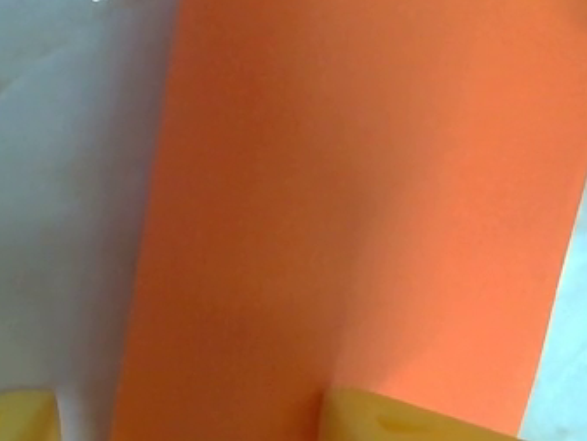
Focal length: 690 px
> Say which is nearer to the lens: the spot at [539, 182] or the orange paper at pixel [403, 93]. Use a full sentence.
Comparing the spot at [539, 182] with the orange paper at pixel [403, 93], the nearer to the camera is the orange paper at pixel [403, 93].
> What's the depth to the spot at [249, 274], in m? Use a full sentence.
The spot at [249, 274] has a depth from the camera of 0.093m.
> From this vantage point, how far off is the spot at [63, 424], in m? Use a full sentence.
From the viewpoint of this photo, the spot at [63, 424] is 0.092m away.
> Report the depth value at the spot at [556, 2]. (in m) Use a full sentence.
The spot at [556, 2] appears at a camera distance of 0.107m.
